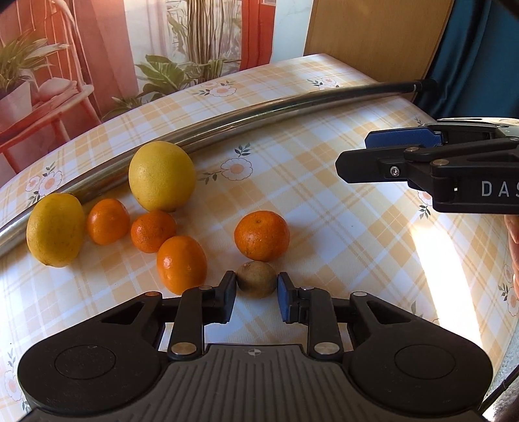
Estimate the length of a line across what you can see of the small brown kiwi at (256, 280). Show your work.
Actual size ~ 2.4 cm
Opposite edges: (256, 261), (256, 298)
Size in pixels = 298 - 261 = 37 px
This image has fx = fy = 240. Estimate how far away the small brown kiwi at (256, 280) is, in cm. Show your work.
Distance from the camera = focal length * actual size / size in pixels = 240 * 2.4 / 37 = 15.6 cm
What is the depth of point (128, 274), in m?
0.17
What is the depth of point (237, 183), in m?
0.22
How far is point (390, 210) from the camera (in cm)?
21.7
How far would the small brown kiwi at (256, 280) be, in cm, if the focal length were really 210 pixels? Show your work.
Distance from the camera = focal length * actual size / size in pixels = 210 * 2.4 / 37 = 13.6 cm
